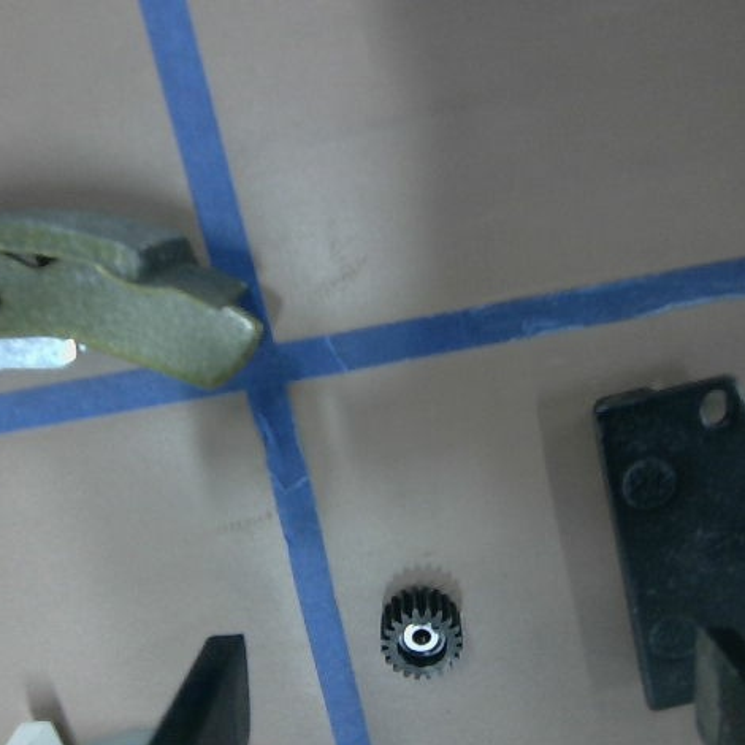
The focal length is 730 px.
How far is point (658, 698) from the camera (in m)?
0.20
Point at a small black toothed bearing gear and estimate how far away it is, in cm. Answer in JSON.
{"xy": [422, 622], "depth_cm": 19.1}
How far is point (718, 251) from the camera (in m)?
0.17
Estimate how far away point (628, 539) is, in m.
0.18
